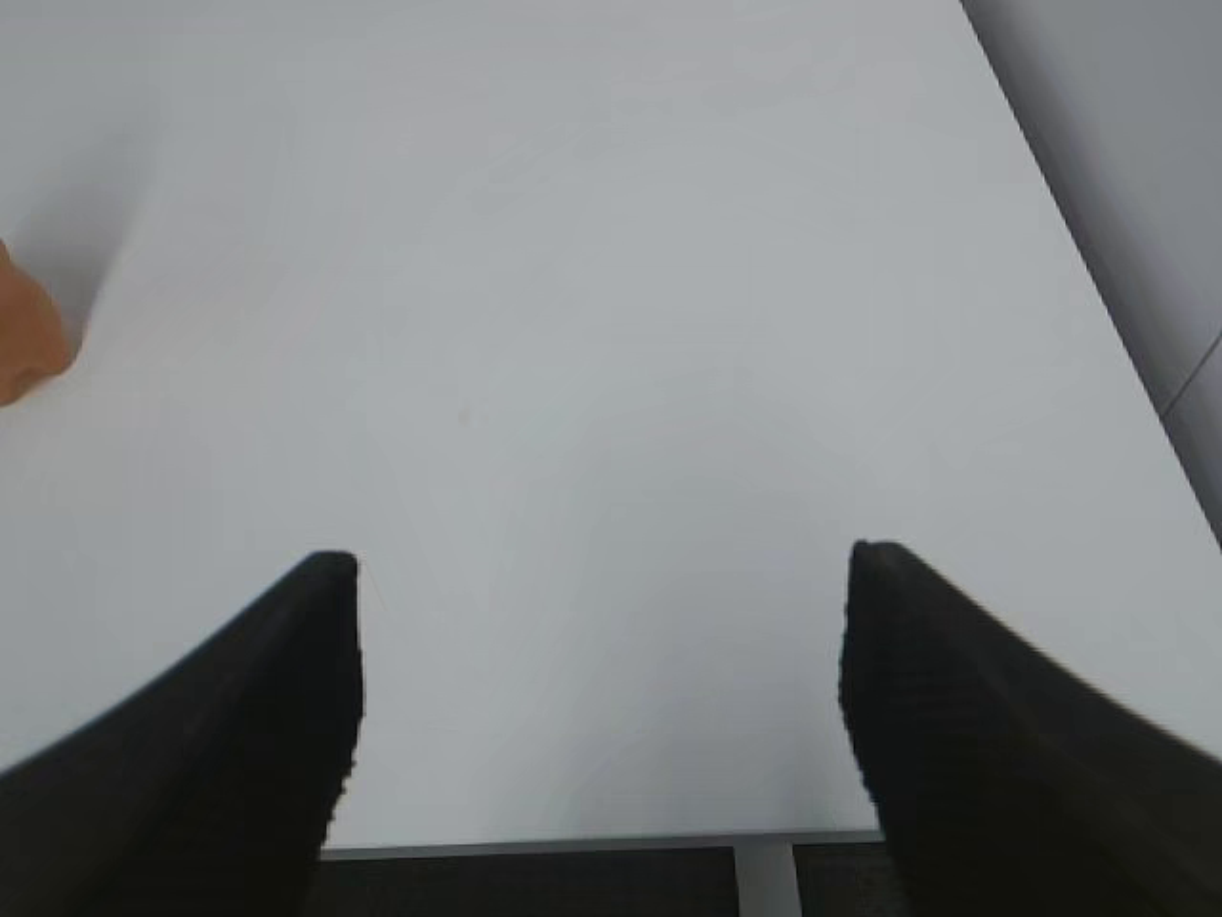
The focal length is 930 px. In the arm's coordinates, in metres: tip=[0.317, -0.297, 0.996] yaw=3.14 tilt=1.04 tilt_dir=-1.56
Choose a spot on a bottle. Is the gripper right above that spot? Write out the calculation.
Bottle: pixel (23, 333)
Going straight down, the gripper lands at: (614, 912)
Gap right in the image ≈ -0.257 m
Gap up in the image ≈ 0.231 m
Image right, in the arm's axes = (cos(yaw), sin(yaw)) = (cos(3.14), sin(3.14)) = (-1.000, 0.002)
Image up, in the arm's axes = (-sin(yaw), cos(yaw)) = (-0.002, -1.000)
Move = gap right * image right + gap up * image up = -0.257 * (-1.000, 0.002) + 0.231 * (-0.002, -1.000) = (0.257, -0.232) m
New position = tip + move = (0.317, -0.297) + (0.257, -0.232) = (0.574, -0.529) m
Length of the move = sqrt(0.257^2 + (-0.232)^2) = 0.346 m
Lined up (within 0.02 m)? 0.346 >= 0.02, so no
